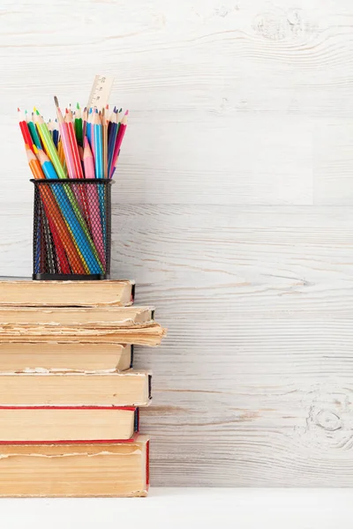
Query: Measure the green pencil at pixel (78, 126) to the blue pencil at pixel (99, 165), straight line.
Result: 0.044 m
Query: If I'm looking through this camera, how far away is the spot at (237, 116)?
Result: 1.109 m
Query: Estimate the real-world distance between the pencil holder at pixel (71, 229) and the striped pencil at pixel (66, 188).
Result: 0.042 m
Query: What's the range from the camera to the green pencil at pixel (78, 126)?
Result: 1.026 m
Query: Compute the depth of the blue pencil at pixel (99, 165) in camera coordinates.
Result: 1.028 m
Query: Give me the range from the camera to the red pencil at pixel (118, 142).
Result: 1.040 m
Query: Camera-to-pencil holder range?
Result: 1.022 m
